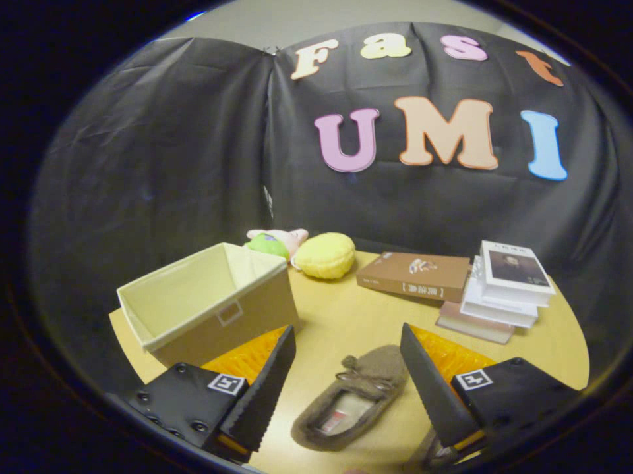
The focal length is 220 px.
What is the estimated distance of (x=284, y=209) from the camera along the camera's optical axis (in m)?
1.092

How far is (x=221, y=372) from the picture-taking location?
0.078 metres

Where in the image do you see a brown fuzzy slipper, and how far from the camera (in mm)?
[355, 397], 222 mm

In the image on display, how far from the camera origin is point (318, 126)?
85.5 cm

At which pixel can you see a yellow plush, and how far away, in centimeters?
(326, 255), 55.4 centimeters

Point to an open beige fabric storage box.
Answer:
[213, 303]

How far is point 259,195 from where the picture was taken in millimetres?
1058

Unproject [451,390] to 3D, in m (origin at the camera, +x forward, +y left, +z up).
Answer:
(0.053, -0.052, -0.073)

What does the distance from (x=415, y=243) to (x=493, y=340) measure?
0.550 m

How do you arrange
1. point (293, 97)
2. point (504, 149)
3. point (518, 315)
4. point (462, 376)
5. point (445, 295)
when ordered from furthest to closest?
point (293, 97) → point (504, 149) → point (445, 295) → point (518, 315) → point (462, 376)

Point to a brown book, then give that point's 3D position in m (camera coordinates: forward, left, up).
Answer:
(415, 274), at (0.450, -0.225, -0.099)

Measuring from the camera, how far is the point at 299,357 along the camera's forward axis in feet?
1.060

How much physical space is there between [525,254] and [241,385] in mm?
658

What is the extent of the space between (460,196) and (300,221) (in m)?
0.741

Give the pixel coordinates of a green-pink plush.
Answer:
(273,243)

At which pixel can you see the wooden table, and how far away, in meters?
[353,316], 0.422 meters

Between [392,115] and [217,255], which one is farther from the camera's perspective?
[392,115]

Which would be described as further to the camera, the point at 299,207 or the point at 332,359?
the point at 299,207

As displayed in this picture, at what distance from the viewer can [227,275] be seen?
0.480 meters

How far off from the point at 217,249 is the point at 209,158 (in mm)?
570

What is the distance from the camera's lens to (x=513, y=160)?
0.440 meters

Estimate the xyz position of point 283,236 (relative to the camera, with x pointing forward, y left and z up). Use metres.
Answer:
(0.694, 0.108, 0.004)

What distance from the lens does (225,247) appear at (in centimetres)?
47.1
